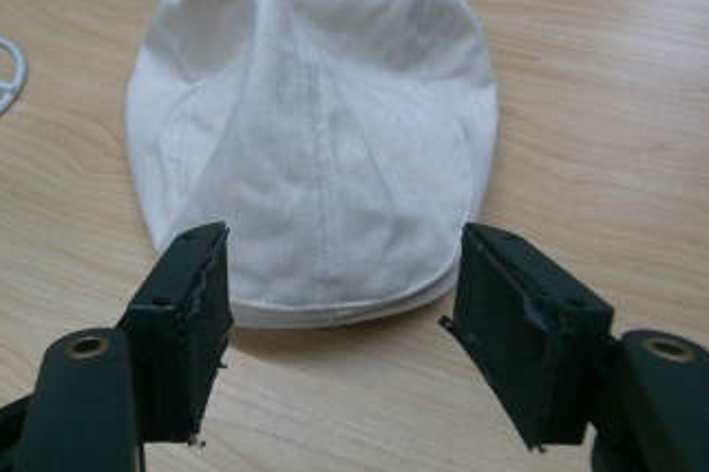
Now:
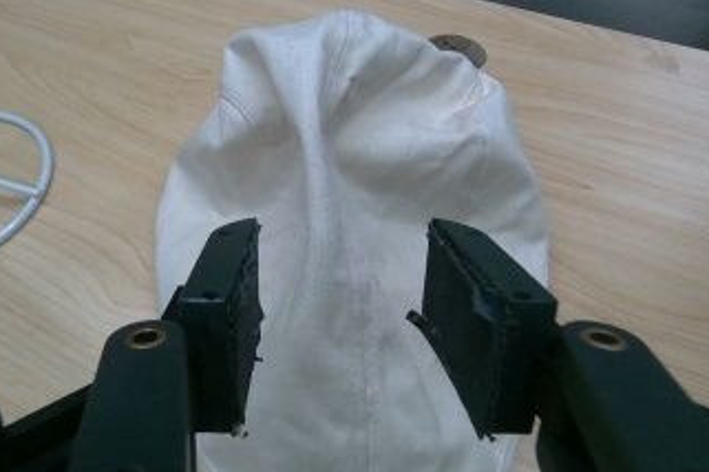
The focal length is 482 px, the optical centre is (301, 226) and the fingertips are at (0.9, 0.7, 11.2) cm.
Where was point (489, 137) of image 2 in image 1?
out of view
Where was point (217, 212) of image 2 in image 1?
[183, 81]
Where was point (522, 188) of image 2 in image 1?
[466, 33]
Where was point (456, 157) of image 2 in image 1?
out of view
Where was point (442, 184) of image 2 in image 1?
[389, 21]
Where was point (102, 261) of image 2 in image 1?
[76, 140]
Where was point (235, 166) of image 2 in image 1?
[197, 24]
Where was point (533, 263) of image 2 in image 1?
[483, 108]
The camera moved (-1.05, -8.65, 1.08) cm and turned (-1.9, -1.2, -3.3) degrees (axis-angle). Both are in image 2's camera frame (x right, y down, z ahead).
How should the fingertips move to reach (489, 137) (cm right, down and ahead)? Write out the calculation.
Same point in image 1: out of view, so can't triangulate
Depth by eye ≈ 21.7 cm
Right of the camera = (x − centre x) × depth / focal length = (489 − 301) × 21.7 / 482 = 8.5 cm
Down from the camera = (y − centre y) × depth / focal length = (137 − 226) × 21.7 / 482 = -4.0 cm
Offset = (right, down, depth) − fingertips = (8.5, -4.0, 21.7) − (0.9, 0.7, 11.2) = (7.6, -4.7, 10.5) cm
Between the fingers? no
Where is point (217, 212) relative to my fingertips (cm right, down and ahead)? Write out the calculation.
Same point in image 1: (183, 81)
Lens distortion: small
With the camera's turn undone = (183, 81) rotated by (1.9, 1.2, 3.3) degrees = (201, 58)
Disparity in y = 58 − 212 = -154 px
Pixels from centre = 58 − 226 = -168 px
Depth = (focal length × move down − pixels from centre × move ahead) / disparity = (482 × (-8.65) − (-168) × 1.08) / (-154) = (-4169.3 − (-181.44)) / (-154) = -3987.86 / (-154) = 25.9 cm
Right of the camera = (x − centre x) × depth / focal length = (217 − 301) × 25.9 / 482 = -4.5 cm
Down from the camera = (y − centre y) × depth / focal length = (212 − 226) × 25.9 / 482 = -0.8 cm
Offset = (right, down, depth) − fingertips = (-4.5, -0.8, 25.9) − (0.9, 0.7, 11.2) = (-5.4, -1.5, 14.7) cm
Between the fingers? no
